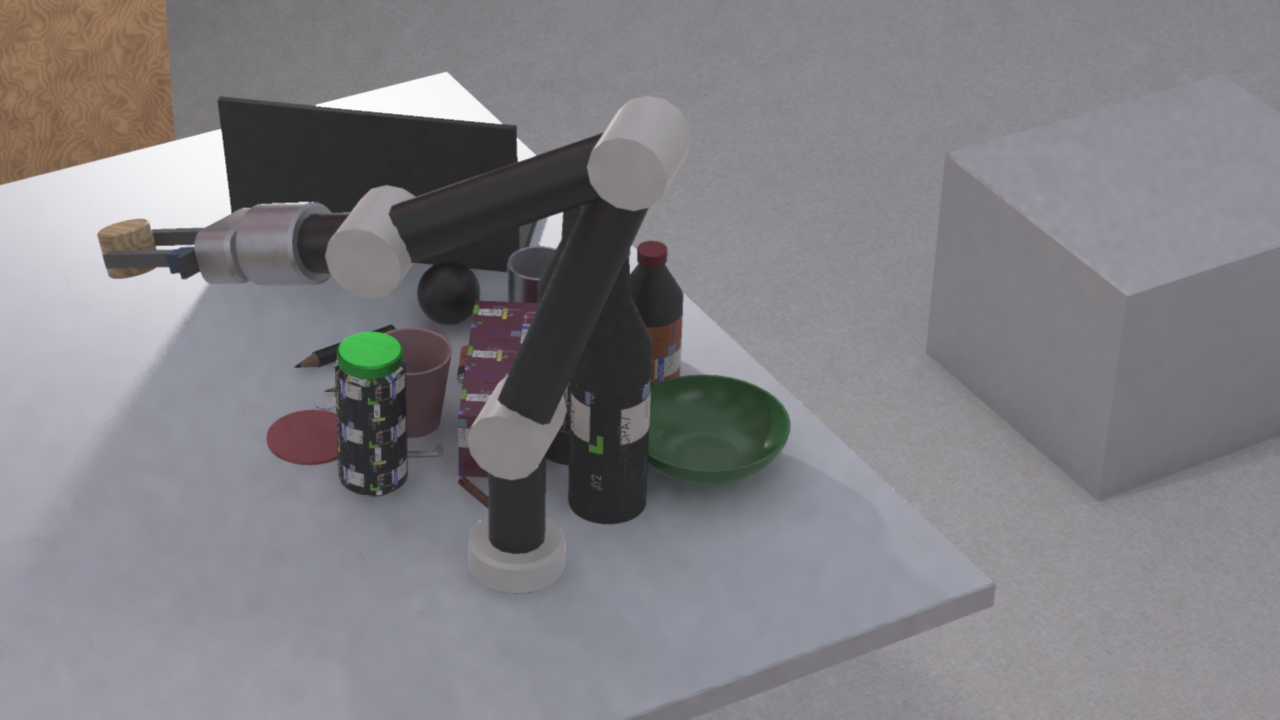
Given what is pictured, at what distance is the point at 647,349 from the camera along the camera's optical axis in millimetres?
2788

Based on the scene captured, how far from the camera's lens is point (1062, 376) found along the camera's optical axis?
14.456ft

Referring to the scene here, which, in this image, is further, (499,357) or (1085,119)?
(1085,119)

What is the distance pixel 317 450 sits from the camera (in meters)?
2.954

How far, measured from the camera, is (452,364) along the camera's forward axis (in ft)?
10.141

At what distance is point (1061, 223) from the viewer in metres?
4.358

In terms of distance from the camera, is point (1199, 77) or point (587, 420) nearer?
point (587, 420)

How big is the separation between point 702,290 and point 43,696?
7.662 feet

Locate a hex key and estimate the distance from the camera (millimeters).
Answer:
(427,453), 2954 millimeters

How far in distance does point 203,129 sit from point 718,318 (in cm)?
104.9

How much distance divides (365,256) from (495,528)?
342 mm

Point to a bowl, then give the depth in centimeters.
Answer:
[714,429], 300.1 centimeters

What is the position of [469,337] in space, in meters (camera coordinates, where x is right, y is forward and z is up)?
(-0.178, 3.133, 0.023)

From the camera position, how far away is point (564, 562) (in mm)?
2808

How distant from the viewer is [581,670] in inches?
106.19

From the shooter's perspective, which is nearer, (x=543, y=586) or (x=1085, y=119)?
(x=543, y=586)

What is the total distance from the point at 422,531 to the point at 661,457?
0.259m

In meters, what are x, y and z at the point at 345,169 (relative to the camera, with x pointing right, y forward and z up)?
(-0.311, 3.167, 0.201)

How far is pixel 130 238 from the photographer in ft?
8.947
